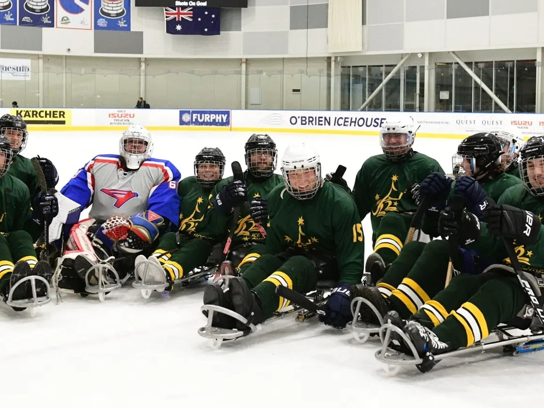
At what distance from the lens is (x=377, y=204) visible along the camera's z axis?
14.8 feet

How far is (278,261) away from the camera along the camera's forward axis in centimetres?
385

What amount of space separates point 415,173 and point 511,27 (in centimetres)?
1717

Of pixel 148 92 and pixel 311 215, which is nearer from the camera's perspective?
pixel 311 215

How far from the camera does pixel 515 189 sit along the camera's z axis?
340 centimetres

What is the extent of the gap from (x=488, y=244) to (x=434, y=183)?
0.49 metres

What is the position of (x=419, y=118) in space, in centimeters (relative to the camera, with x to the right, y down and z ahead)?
(320, -185, 1677)

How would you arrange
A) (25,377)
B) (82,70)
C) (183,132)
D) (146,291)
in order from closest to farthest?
(25,377), (146,291), (183,132), (82,70)

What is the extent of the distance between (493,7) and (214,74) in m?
8.93

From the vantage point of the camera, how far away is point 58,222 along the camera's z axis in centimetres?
469

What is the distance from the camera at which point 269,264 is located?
3.77m

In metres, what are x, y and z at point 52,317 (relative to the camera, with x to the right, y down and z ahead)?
(-1.14, 0.59, 4.03)

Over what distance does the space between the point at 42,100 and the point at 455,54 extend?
12.1 metres

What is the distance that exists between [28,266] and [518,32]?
18441 millimetres

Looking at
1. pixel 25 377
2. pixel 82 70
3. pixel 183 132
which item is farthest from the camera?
pixel 82 70

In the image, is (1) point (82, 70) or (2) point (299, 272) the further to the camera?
(1) point (82, 70)

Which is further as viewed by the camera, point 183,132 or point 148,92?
point 148,92

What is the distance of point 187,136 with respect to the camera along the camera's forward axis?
17327 mm

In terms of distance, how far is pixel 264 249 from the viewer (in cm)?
417

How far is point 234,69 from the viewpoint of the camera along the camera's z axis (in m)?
25.2

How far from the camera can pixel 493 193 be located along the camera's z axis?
3.88 m

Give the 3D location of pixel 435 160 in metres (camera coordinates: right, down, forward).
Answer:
(0.95, -0.25, 4.50)

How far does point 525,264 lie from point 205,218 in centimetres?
211
